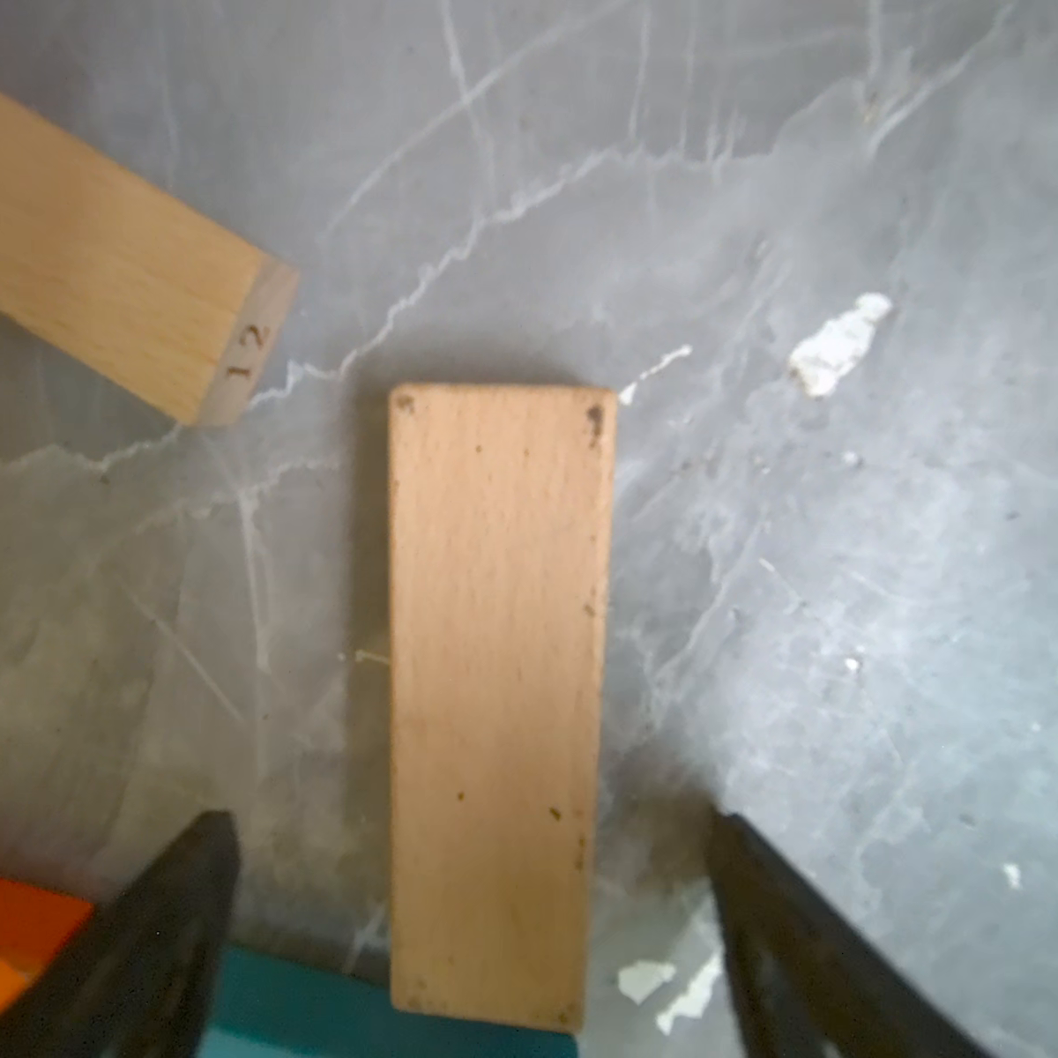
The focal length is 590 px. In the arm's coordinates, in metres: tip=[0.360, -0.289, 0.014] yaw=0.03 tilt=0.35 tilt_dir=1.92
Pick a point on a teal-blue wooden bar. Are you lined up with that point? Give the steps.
Teal-blue wooden bar: at (286, 1008)
Going straight down, the gripper lands at: (460, 848)
Gap right in the picture ≈ -0.029 m
Gap up in the picture ≈ -0.028 m
Picture right, in the arm's axes = (cos(yaw), sin(yaw)) = (cos(0.03), sin(0.03)) = (1.000, 0.030)
Picture up, in the arm's axes = (-sin(yaw), cos(yaw)) = (-0.030, 1.000)
Move = gap right * picture right + gap up * picture up = -0.029 * (1.000, 0.030) + (-0.028) * (-0.030, 1.000) = (-0.028, -0.029) m
Target = tip + move = (0.360, -0.289) + (-0.028, -0.029) = (0.332, -0.318) m
Distance to move = sqrt((-0.028)^2 + (-0.029)^2) = 0.040 m
Lined up (within 0.02 m)? 0.040 >= 0.02, so no
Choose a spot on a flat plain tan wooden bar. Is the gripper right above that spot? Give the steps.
Flat plain tan wooden bar: at (498, 707)
Going straight down, the gripper lands at: (460, 848)
Gap right in the picture ≈ 0.007 m
Gap up in the picture ≈ 0.026 m
Picture right, in the arm's axes = (cos(yaw), sin(yaw)) = (cos(0.03), sin(0.03)) = (1.000, 0.030)
Picture up, in the arm's axes = (-sin(yaw), cos(yaw)) = (-0.030, 1.000)
Move = gap right * picture right + gap up * picture up = 0.007 * (1.000, 0.030) + 0.026 * (-0.030, 1.000) = (0.006, 0.026) m
Target = tip + move = (0.360, -0.289) + (0.006, 0.026) = (0.366, -0.263) m
Distance to move = sqrt(0.006^2 + 0.026^2) = 0.027 m
Lined up (within 0.02 m)? 0.027 >= 0.02, so no
